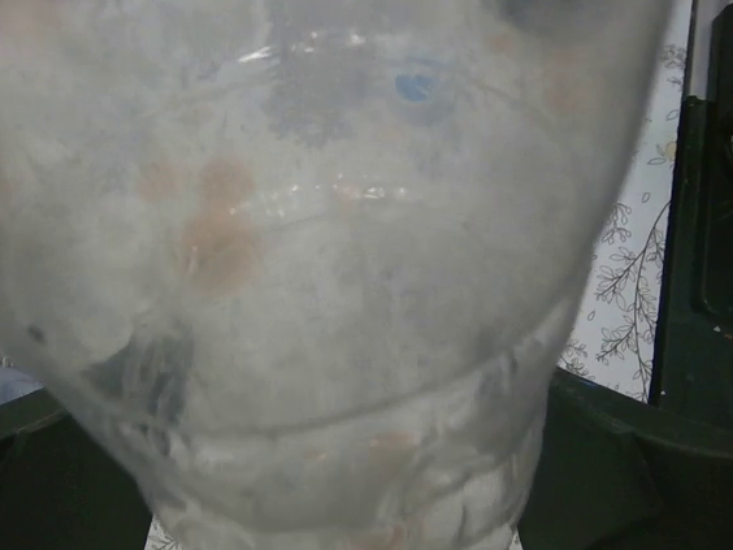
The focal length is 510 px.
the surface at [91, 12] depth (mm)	314
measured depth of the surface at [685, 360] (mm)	266
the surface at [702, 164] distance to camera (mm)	295
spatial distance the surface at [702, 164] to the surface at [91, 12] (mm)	379
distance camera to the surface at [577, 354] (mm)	263
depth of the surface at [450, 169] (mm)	290
